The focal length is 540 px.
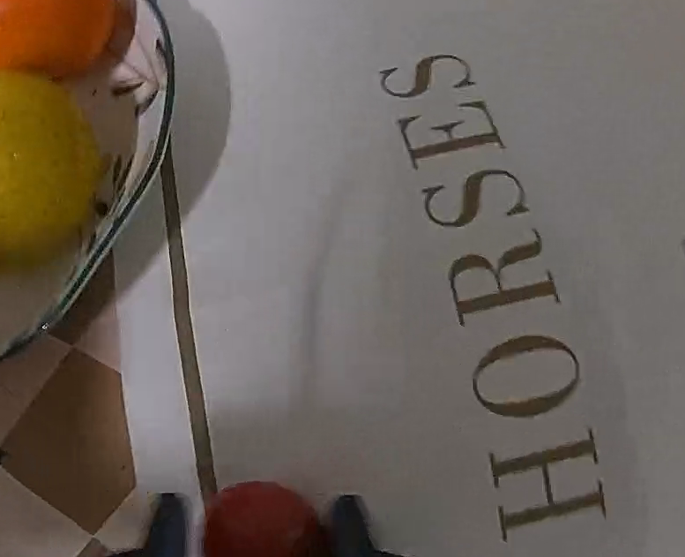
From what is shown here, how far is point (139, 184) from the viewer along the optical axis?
0.435ft

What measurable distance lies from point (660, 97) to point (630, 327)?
0.261 feet

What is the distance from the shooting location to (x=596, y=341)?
130 mm

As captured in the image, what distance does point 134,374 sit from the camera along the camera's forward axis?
148 mm

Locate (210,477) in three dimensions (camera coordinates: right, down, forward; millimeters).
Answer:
(-35, 53, 135)

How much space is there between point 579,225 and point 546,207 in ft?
0.034

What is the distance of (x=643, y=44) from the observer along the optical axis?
6.16 inches

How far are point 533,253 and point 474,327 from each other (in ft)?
0.086

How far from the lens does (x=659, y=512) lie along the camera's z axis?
0.113 metres

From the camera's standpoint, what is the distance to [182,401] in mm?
143

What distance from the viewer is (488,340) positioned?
0.135 meters

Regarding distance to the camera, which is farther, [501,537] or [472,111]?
[472,111]

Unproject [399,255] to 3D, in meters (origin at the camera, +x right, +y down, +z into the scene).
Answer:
(0.015, -0.006, 0.146)

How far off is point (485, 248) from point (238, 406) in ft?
0.257

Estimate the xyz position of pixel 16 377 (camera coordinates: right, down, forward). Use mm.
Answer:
(-108, 30, 156)

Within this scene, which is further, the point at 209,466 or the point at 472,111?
the point at 472,111

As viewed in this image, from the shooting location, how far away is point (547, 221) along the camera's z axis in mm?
143

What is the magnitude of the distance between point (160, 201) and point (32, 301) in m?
0.051

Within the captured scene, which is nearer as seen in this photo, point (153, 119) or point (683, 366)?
point (683, 366)

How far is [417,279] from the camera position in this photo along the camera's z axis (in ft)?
0.471

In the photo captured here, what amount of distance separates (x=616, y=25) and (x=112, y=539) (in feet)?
0.772
